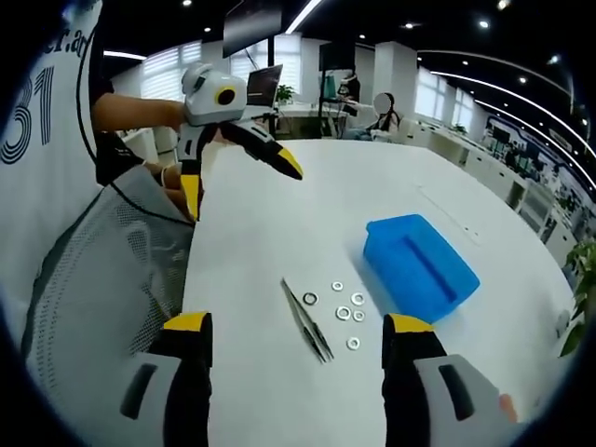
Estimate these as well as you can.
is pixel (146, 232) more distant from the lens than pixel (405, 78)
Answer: No.
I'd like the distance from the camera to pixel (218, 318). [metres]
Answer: 0.203
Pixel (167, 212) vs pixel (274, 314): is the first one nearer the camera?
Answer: No.
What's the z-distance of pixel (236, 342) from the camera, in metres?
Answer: 0.182
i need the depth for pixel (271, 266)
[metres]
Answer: 0.271
